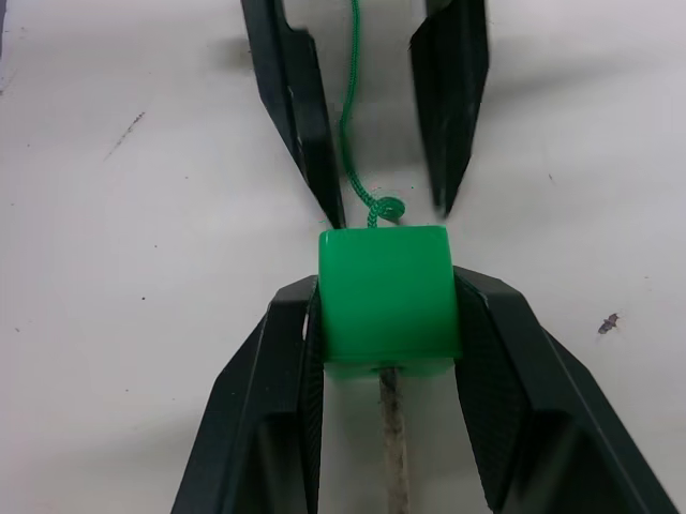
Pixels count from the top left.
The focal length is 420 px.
Q: How distant is pixel <564, 185> from the dark green block located at <387, 300>?
A: It's about 75 mm.
Q: I'd like the distance from the camera to the dark green block located at <387, 300>.
A: Its depth is about 82 mm.
Q: How far is pixel <304, 104> away from pixel <470, 116>?
A: approx 43 mm
Q: If I'm looking through this camera, how far away is pixel <470, 116>?
A: That's 108 mm.
Q: Checking: how far is pixel <564, 185> from my camera right now?
A: Maybe 122 mm.
Q: Out of pixel <304, 104> and pixel <536, 343>, which is closer in?
A: I'd say pixel <536, 343>.
Q: Straight-line distance, pixel <127, 104> to pixel <638, 288>?
A: Somewhere around 165 mm.
Q: What's the depth of pixel <127, 104> in this frame?
A: Looks like 140 mm.
